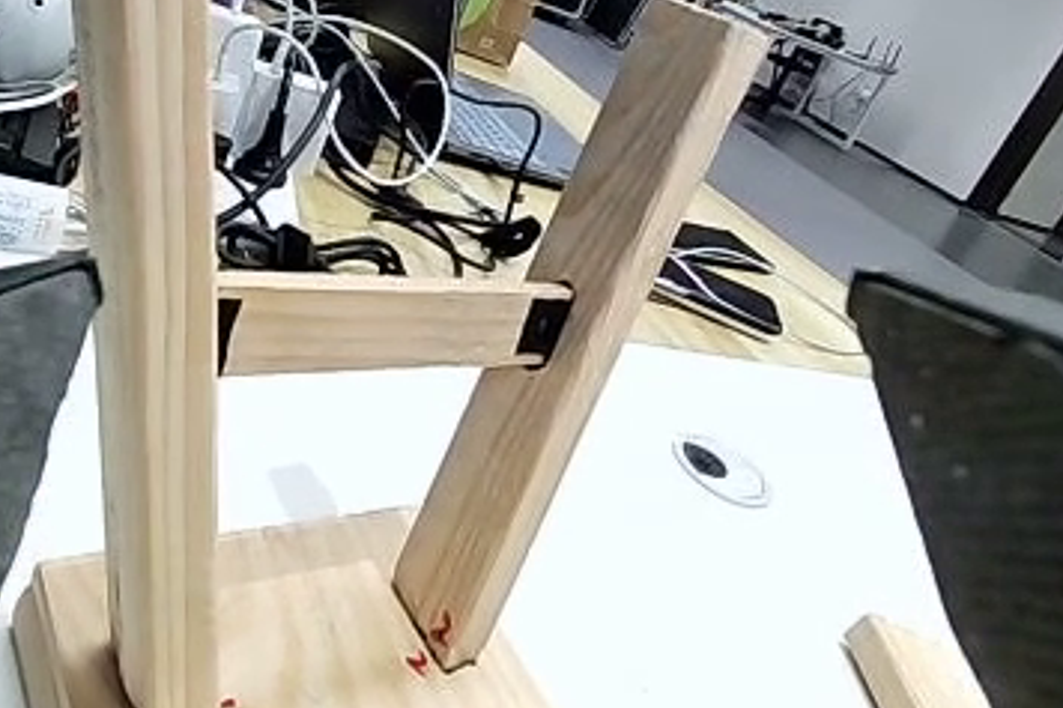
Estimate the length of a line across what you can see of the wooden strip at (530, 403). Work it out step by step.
Real size ≈ 20.2 cm
Edges: (424, 630), (712, 17)
Apparent size = √((712 - 424)² + (630 - 17)²) = 677 px
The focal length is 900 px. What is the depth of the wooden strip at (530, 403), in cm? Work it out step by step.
Distance from the camera = focal length × real size / apparent size = 900 × 20.2 / 677 = 26.9 cm
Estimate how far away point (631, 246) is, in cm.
25.5
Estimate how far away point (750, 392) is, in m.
0.62
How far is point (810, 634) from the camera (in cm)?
40.8
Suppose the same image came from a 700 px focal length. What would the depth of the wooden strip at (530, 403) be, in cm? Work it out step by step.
Distance from the camera = focal length × real size / apparent size = 700 × 20.2 / 677 = 20.9 cm
